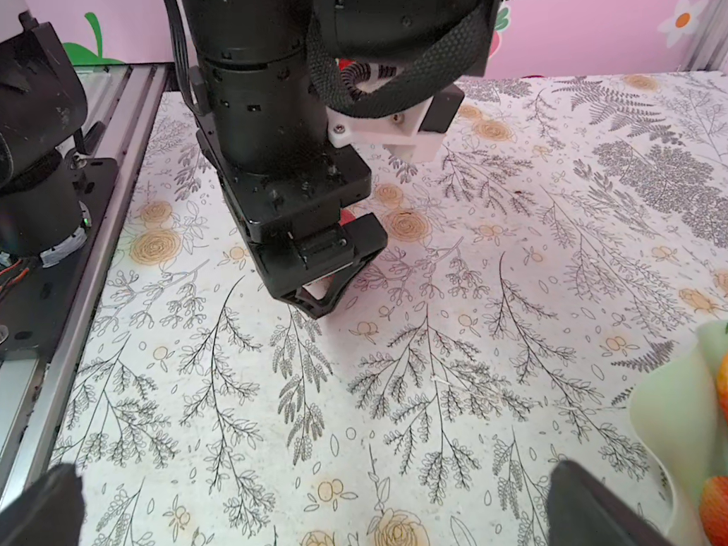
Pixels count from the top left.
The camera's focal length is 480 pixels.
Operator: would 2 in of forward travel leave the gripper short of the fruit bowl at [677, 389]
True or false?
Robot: True
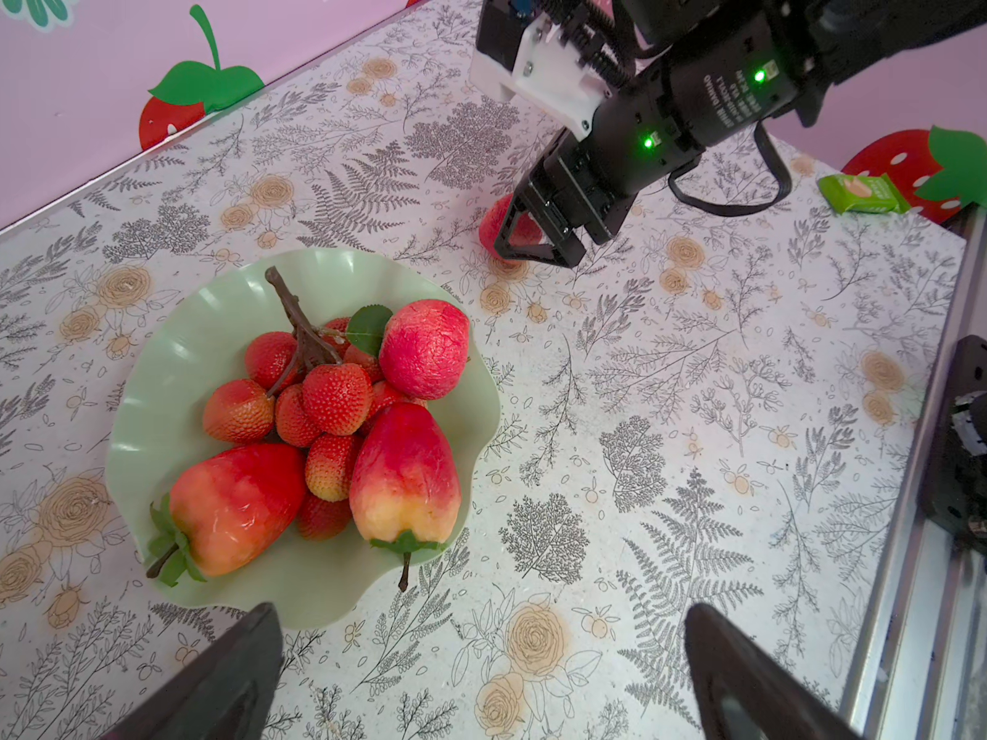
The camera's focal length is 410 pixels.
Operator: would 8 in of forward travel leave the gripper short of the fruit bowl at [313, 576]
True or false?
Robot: False
